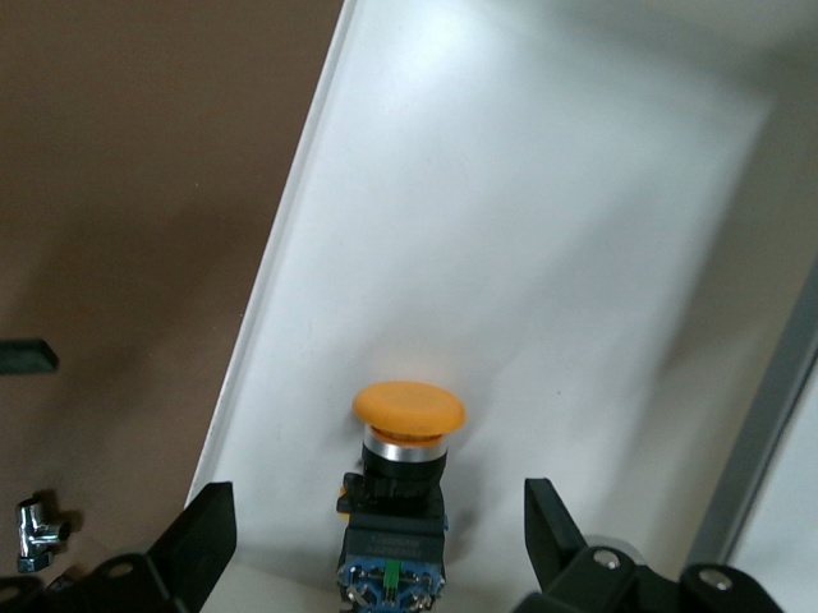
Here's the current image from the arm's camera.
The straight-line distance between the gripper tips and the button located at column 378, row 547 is 2.4 cm.
